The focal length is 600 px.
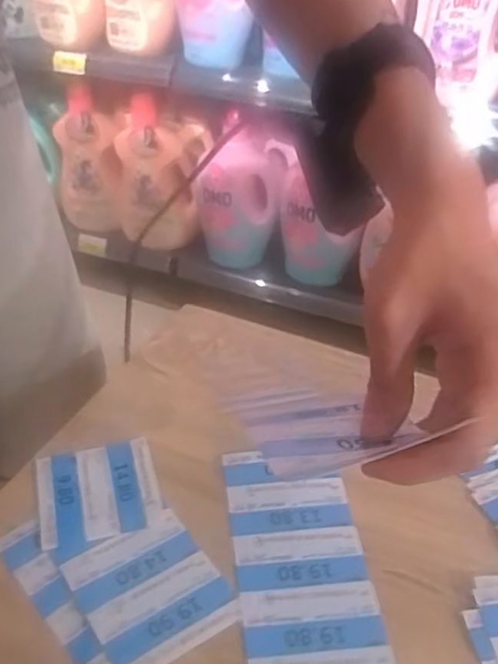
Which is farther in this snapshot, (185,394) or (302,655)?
(185,394)

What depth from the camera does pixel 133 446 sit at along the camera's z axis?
1.407 feet

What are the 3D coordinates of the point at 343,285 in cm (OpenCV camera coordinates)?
(20.3, -9.2, 135.2)

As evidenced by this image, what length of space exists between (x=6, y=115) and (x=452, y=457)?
1.293 ft

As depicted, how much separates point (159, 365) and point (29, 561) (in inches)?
7.82

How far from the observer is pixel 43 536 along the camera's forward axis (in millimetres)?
366

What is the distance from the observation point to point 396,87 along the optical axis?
300mm

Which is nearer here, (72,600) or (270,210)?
(72,600)

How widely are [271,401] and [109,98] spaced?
43.91 inches

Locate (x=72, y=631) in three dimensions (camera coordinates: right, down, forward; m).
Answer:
(-0.100, 0.170, 0.315)

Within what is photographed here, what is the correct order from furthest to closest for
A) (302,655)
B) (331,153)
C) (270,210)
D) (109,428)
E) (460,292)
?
(270,210) → (109,428) → (331,153) → (302,655) → (460,292)

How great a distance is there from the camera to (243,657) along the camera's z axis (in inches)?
12.08

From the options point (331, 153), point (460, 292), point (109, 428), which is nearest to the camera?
point (460, 292)

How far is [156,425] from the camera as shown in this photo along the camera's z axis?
0.45 meters

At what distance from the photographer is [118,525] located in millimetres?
374

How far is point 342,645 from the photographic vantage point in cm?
31.6

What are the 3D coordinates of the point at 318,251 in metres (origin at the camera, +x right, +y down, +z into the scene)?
(0.149, -0.165, 1.359)

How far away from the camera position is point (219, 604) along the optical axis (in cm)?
33.1

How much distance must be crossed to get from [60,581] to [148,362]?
20.8cm

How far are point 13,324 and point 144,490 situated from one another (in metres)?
0.22

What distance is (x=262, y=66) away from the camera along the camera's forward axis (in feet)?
4.11

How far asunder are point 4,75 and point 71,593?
363mm

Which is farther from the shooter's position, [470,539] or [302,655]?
[470,539]
